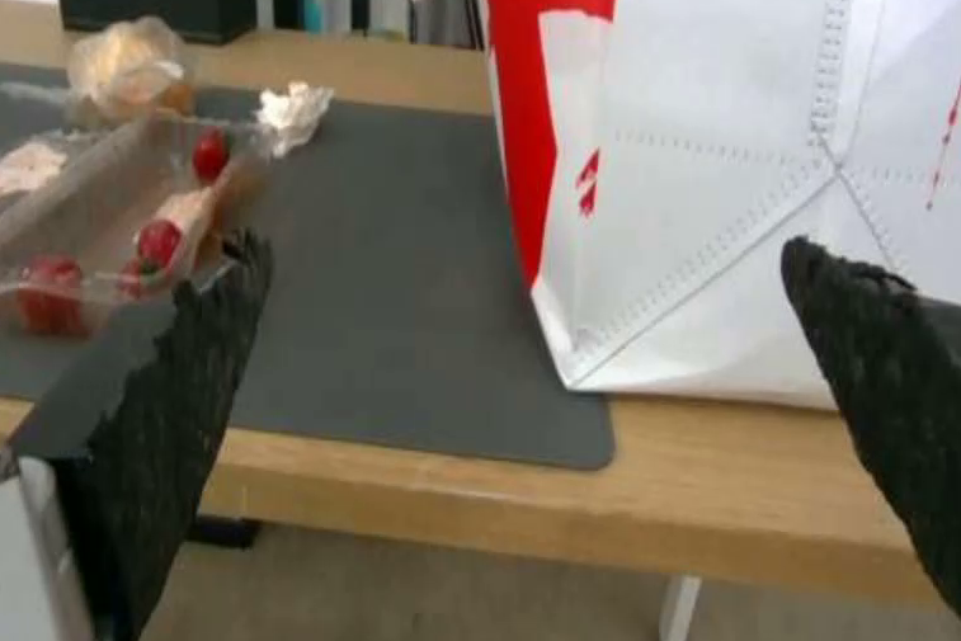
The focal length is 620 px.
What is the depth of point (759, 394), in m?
0.293
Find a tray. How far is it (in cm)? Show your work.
Position in the image: (89, 215)
Opposite edges: (0, 317), (255, 124)
Size in the image = sqrt((255 - 0)**2 + (317 - 124)**2) = 320 px
Physical size ~ 20.8 cm
Depth = focal length * physical size / size in the image = 620 * 20.8 / 320 = 40.3 cm
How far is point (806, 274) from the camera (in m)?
0.115
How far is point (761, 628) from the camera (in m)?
1.074
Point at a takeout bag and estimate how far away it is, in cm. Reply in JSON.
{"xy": [778, 18], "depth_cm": 24.8}
